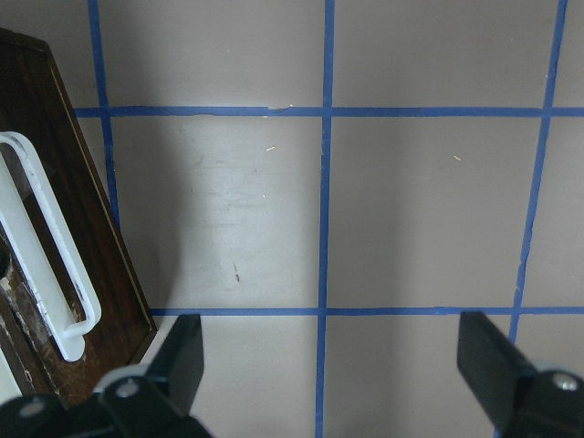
Operator: What's the depth of the point at <399, 277> in this frame?
a) 93.7 cm
b) 172.9 cm
c) 50.7 cm
d) 27.5 cm
Robot: c
Operator: Straight-line distance, the point at <71, 340> to the point at <36, 246>?
a) 8.1 cm
b) 11.4 cm
c) 5.7 cm
Robot: a
Operator: Please determine how far apart the point at <311, 161> and the point at <399, 277> are.
a) 10.8 cm
b) 17.4 cm
Robot: b
